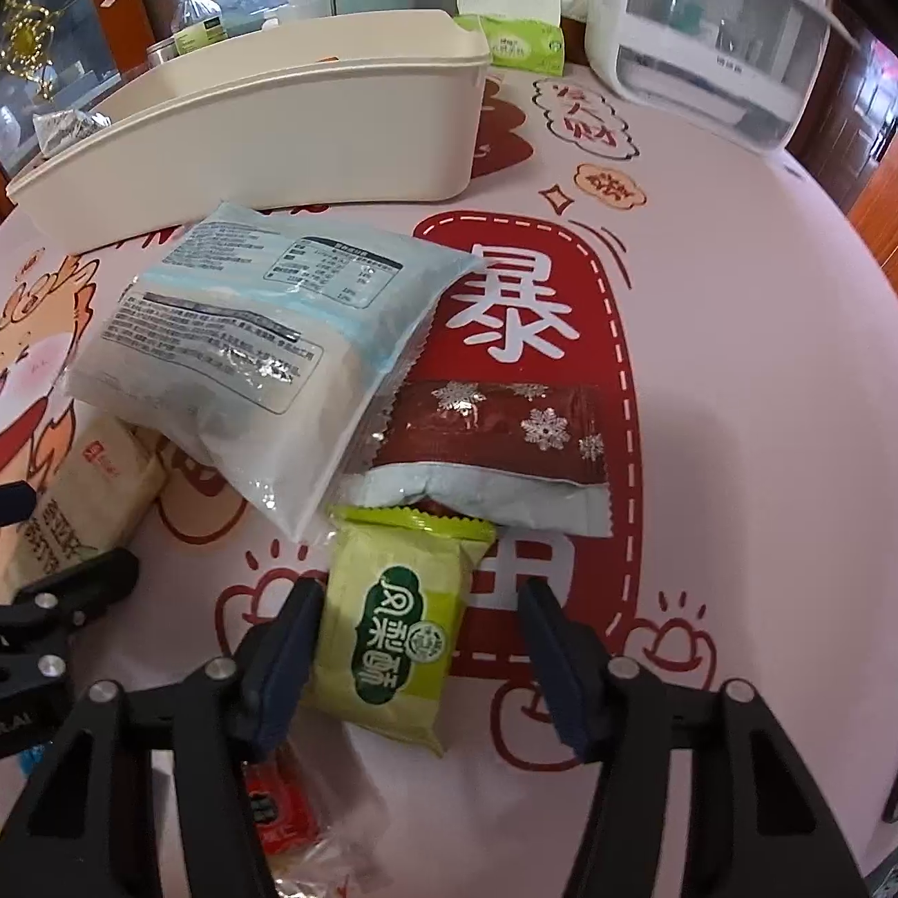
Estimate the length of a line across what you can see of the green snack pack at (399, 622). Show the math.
Real span ≈ 3.7 cm
Edges: (325, 603), (457, 637)
Span in pixels = √((457 − 325)² + (637 − 603)²) = 136 px
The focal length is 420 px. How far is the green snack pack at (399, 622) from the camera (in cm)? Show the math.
Distance = focal length × real span ÷ span in pixels = 420 × 3.7 ÷ 136 = 11.4 cm
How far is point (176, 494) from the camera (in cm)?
13.9
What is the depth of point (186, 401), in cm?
11.9
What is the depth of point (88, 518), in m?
0.122
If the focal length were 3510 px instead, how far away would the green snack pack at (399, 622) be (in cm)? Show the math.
Distance = focal length × real span ÷ span in pixels = 3510 × 3.7 ÷ 136 = 95.5 cm
